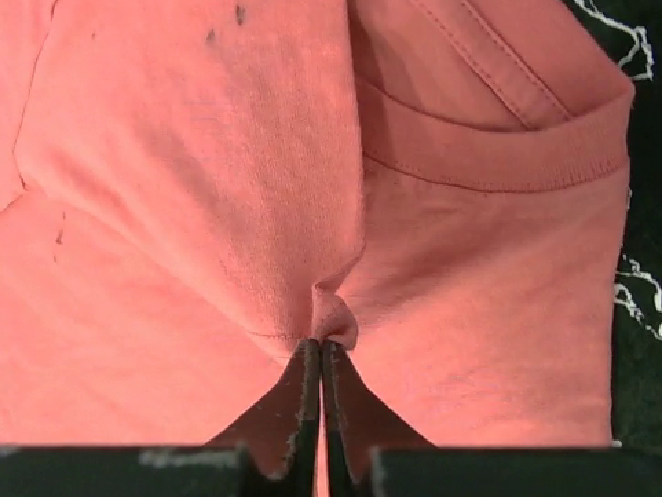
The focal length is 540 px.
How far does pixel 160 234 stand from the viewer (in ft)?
0.741

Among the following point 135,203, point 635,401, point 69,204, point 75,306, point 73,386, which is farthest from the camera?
point 73,386

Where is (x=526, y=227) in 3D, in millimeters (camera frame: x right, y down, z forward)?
(61, -6, 169)

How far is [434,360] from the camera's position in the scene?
201 millimetres

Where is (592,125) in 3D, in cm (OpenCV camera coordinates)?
(7.3, -3.4, 15.3)

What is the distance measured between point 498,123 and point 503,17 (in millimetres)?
29

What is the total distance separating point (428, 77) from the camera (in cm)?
17.2

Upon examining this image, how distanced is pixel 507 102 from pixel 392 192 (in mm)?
46

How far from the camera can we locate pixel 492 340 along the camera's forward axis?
0.187m

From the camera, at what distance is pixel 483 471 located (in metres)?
0.033

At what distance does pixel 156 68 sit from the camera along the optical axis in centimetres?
21.2

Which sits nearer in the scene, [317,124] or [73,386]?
[317,124]

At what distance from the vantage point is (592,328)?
6.76 inches

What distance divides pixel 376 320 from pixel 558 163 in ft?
0.278

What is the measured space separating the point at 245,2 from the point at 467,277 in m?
0.119

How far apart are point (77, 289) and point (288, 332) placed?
0.522 feet

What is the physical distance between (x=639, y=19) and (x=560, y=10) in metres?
0.020

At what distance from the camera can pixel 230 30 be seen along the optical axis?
0.191m

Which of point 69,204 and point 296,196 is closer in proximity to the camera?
point 296,196

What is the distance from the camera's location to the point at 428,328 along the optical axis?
0.643ft

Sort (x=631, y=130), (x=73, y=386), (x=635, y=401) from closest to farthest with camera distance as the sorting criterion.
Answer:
(x=631, y=130) < (x=635, y=401) < (x=73, y=386)

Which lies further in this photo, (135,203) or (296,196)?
(135,203)

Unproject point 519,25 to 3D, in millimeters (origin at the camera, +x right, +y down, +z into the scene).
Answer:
(53, -63, 155)
